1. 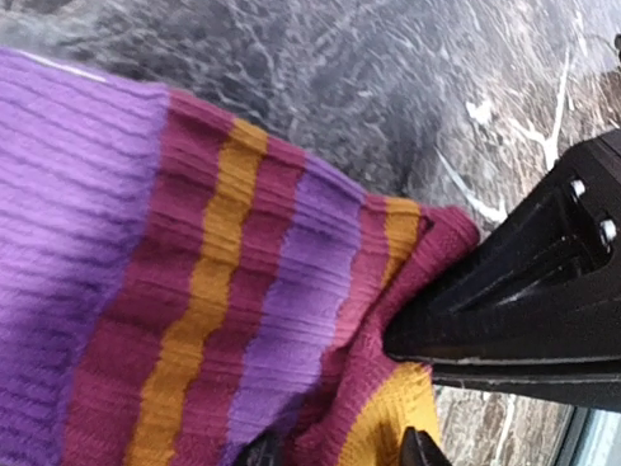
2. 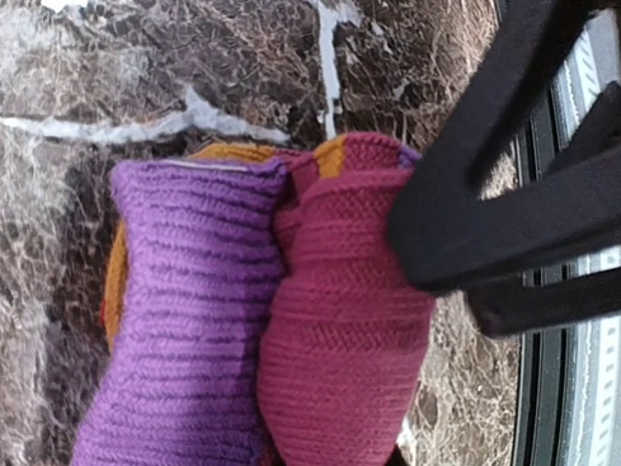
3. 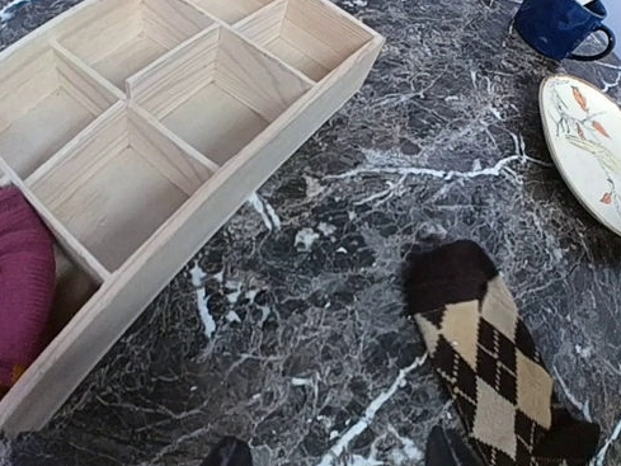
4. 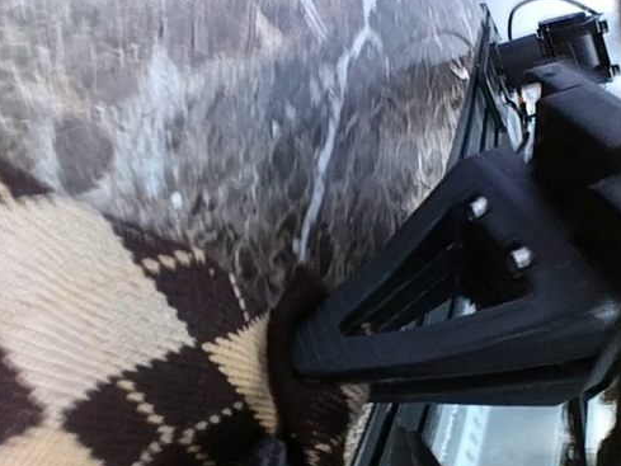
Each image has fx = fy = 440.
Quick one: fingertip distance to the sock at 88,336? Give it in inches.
Close to 2.4 in.
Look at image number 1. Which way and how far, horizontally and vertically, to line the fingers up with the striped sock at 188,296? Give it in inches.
You'd go 1.2 in to the left and 1.4 in up.
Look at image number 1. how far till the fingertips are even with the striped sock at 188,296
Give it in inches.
The striped sock at 188,296 is 0.4 in ahead.
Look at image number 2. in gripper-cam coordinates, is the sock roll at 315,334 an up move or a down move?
Head up to aim at the sock roll at 315,334.
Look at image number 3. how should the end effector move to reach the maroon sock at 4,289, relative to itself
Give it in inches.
Go 5.3 in to the left, 0.0 in up and 2.3 in forward.
